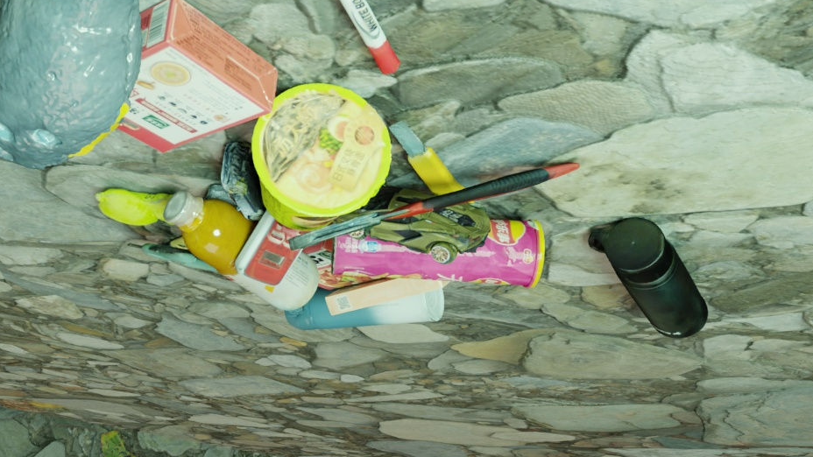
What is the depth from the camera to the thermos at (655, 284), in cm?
91.7
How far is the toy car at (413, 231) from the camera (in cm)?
77.9
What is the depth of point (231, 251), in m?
0.81
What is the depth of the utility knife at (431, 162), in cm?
75.5
